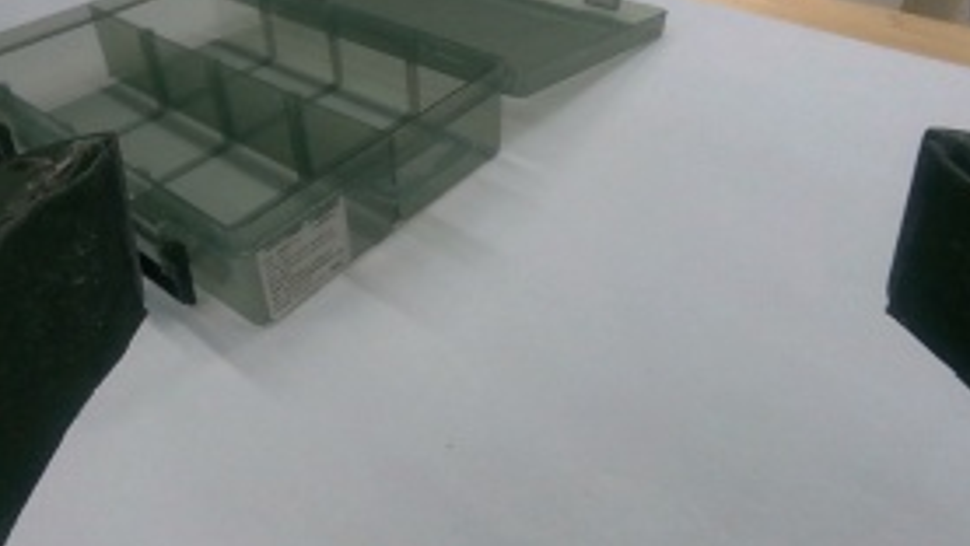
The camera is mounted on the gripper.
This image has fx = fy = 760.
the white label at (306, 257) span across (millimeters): 33
